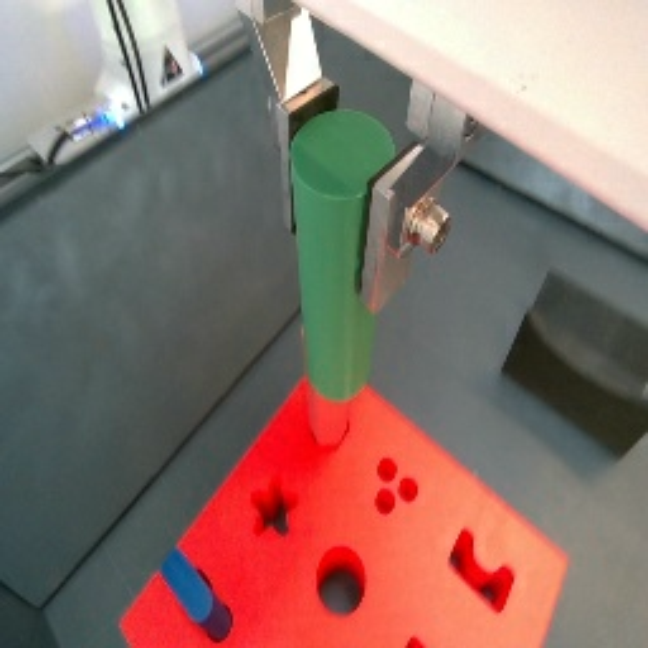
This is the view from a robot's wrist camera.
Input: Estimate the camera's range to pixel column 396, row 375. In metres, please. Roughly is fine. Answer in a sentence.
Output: The estimated depth of pixel column 396, row 375 from the camera is 0.42 m.
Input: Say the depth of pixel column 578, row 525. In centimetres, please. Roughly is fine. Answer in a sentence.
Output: In this image, the depth of pixel column 578, row 525 is roughly 34 cm.
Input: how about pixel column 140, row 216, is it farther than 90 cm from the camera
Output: no
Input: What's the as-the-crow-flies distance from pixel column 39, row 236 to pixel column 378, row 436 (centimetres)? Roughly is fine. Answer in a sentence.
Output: The real-world distance between pixel column 39, row 236 and pixel column 378, row 436 is approximately 31 cm.
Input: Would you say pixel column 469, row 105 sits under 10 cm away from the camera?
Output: yes
